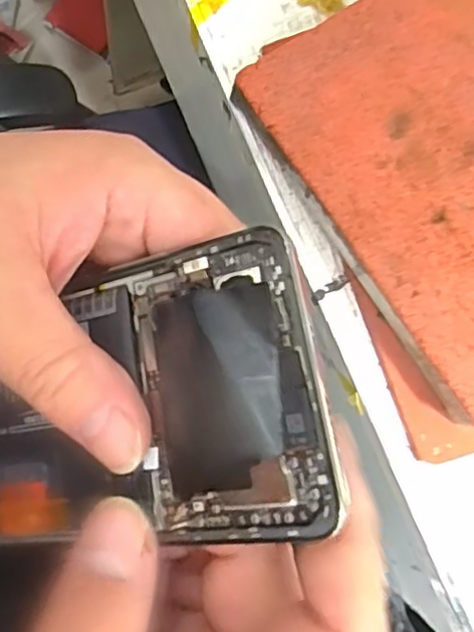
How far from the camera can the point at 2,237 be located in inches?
6.82

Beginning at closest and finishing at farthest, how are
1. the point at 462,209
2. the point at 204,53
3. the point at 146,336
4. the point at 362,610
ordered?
the point at 362,610
the point at 146,336
the point at 462,209
the point at 204,53

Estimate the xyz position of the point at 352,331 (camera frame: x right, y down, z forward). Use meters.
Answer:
(0.050, 0.005, 0.309)

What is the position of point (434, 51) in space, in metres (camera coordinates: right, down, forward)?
(0.085, -0.115, 0.287)

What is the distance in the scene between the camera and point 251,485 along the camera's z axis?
0.168 m

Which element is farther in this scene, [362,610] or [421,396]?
[421,396]

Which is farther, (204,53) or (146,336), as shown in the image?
(204,53)

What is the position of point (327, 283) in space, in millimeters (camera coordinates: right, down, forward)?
(40, -16, 308)

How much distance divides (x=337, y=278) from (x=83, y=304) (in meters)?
0.147

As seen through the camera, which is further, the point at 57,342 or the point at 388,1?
the point at 388,1

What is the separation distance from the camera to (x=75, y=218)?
18.0 centimetres

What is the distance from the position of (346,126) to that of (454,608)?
0.681 ft

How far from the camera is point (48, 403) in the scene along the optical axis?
171 mm

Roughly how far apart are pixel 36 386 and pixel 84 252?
0.041 m

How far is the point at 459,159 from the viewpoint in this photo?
28.5 cm

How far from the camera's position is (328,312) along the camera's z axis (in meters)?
0.309

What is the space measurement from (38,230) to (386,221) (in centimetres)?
15.4

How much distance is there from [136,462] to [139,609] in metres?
0.033

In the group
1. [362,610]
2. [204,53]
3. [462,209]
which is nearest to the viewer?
[362,610]

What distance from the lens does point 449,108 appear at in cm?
28.6

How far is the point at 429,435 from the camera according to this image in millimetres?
306

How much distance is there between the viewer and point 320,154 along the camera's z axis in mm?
278

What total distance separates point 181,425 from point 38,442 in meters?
0.051
